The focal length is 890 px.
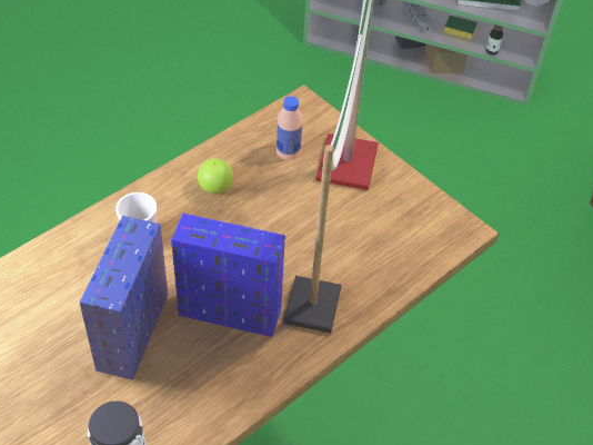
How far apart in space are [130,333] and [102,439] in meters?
0.20

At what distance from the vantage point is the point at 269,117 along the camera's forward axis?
189.4 cm

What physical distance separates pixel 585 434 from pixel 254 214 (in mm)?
1187

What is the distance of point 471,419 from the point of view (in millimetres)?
2345

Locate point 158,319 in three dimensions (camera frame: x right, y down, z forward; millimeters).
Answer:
(-242, 170, 1549)

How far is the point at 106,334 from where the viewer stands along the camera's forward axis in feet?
4.52

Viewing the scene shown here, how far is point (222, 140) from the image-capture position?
1.84 metres

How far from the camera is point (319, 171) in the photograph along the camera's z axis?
177.6cm

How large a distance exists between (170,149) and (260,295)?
5.148ft

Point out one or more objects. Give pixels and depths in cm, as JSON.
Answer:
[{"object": "jar", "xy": [118, 441], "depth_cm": 124.6}, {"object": "box", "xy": [228, 274], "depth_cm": 142.8}, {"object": "bottle", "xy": [289, 129], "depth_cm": 174.9}]

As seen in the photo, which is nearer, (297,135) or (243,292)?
(243,292)

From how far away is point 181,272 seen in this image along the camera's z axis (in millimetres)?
1454

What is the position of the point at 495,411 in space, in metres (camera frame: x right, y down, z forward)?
(0.530, 0.500, 2.365)

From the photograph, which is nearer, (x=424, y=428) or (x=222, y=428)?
(x=222, y=428)

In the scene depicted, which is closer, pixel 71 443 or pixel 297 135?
pixel 71 443

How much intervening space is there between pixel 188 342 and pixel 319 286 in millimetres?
254

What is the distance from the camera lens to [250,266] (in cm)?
139.8

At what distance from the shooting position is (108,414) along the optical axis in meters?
1.27
